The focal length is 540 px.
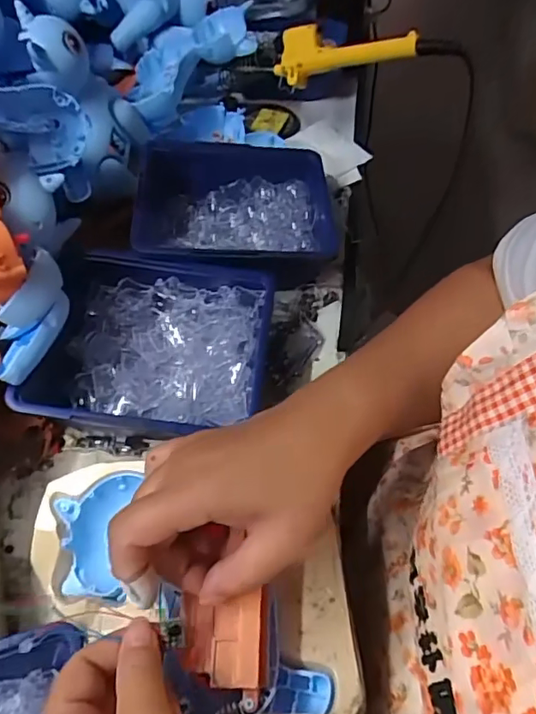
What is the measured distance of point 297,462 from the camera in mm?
255

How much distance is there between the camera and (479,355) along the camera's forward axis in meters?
0.254

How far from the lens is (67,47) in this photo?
447 millimetres

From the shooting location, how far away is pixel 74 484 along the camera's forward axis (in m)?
0.346

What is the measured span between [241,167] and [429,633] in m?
0.413

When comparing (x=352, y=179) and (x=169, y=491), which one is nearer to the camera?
(x=169, y=491)

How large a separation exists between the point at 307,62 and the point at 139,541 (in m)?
0.455

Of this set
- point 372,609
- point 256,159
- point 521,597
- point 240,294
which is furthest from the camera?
point 256,159

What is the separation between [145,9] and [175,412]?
469 millimetres

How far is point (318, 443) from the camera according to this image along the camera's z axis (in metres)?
0.261

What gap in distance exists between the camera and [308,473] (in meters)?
0.255

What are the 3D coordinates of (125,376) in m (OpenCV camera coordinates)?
(-0.105, 0.014, 0.395)

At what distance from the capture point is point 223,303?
422mm

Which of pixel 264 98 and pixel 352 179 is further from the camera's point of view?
pixel 264 98

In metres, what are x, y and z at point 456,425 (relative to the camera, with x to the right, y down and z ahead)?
(0.095, 0.034, 0.270)

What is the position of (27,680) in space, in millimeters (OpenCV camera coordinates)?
(-133, 180, 299)

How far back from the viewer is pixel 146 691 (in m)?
0.222

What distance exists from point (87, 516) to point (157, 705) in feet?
0.485

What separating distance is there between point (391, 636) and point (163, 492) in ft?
0.619

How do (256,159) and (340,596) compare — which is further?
(256,159)

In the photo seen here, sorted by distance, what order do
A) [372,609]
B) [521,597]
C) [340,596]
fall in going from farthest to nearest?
[372,609]
[340,596]
[521,597]

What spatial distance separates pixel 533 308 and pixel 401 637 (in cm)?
21.6

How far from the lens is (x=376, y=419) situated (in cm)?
27.9
